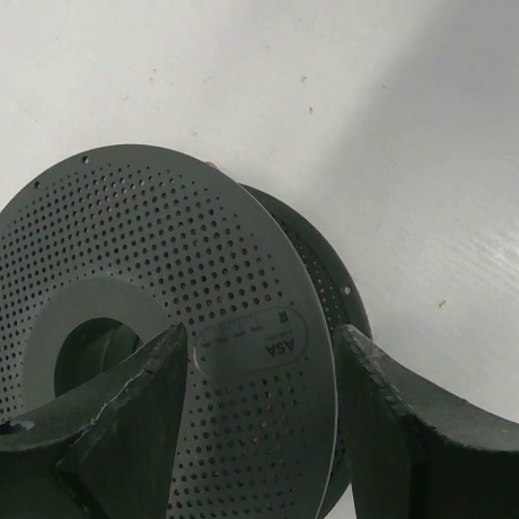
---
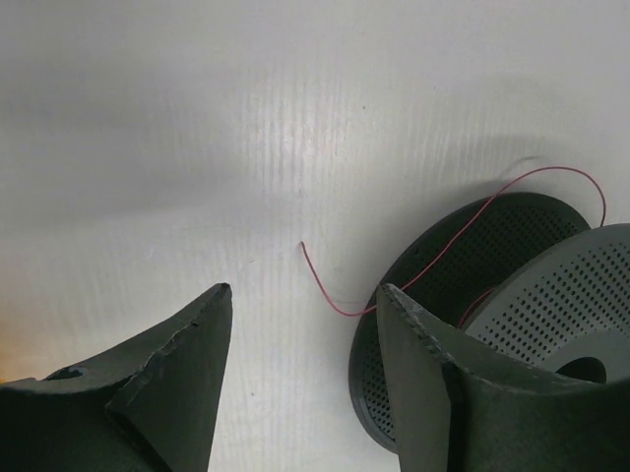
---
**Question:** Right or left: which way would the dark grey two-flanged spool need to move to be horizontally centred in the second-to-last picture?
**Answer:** right

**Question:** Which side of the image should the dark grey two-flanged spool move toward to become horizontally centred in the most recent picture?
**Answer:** left

